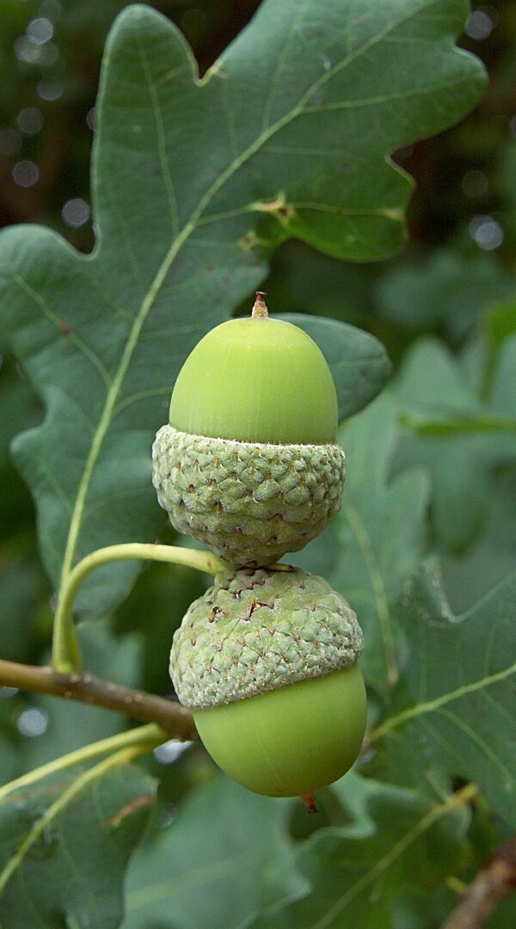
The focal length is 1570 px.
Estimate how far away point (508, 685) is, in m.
0.172
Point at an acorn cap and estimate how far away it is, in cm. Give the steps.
Pixel: (261, 636)
Edge pixels: (170, 664), (352, 611)
Span in the image = √((352 − 170)² + (664 − 611)²) = 190 px
Physical span ≈ 1.8 cm
Depth = focal length × physical span ÷ span in the image = 1570 × 1.8 ÷ 190 = 14.9 cm
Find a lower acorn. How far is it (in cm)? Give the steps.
Pixel: (273, 679)
Edge pixels: (242, 569), (310, 803)
Span in the image = √((310 − 242)² + (803 − 569)²) = 244 px
Physical span ≈ 2.3 cm
Depth = focal length × physical span ÷ span in the image = 1570 × 2.3 ÷ 244 = 14.8 cm
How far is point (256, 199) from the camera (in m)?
0.187
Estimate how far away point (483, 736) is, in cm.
17.6
